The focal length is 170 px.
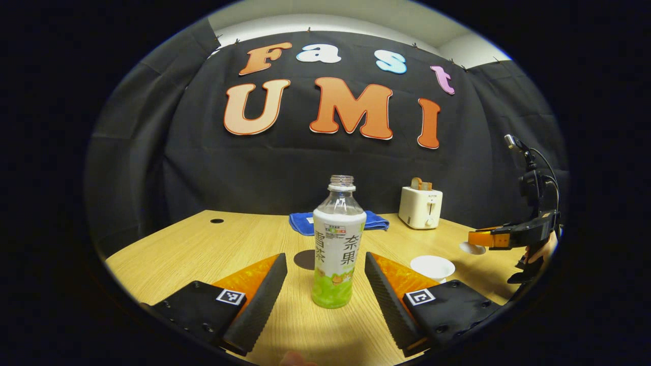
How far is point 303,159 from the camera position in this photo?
0.657m

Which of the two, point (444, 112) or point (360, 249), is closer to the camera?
point (360, 249)

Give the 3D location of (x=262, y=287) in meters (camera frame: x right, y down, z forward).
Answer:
(-0.044, 0.080, 0.086)

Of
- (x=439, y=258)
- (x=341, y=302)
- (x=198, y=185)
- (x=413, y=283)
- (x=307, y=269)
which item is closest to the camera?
(x=413, y=283)

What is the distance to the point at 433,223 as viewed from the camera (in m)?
0.509

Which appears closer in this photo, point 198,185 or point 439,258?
point 439,258

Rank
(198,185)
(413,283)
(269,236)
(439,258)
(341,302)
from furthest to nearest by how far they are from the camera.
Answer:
(198,185) → (269,236) → (439,258) → (341,302) → (413,283)

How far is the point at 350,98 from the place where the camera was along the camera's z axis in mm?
607

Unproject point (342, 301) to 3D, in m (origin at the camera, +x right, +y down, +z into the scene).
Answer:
(0.024, 0.188, 0.177)

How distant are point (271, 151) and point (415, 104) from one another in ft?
2.472

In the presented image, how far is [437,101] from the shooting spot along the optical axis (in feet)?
2.110

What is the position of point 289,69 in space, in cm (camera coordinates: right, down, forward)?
(-17.0, -62.4, 56.2)

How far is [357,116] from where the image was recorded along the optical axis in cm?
62.9

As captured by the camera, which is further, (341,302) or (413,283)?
(341,302)

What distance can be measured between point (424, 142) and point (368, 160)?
339mm

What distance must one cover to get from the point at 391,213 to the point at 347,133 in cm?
48.9

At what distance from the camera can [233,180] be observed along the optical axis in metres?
0.639

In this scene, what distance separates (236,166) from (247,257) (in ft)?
1.543

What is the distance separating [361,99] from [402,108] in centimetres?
21.5

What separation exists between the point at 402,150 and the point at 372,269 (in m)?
0.709

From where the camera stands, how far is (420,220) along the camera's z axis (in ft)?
1.724

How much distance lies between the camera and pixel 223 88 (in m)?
0.545

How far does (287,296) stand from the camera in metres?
0.208
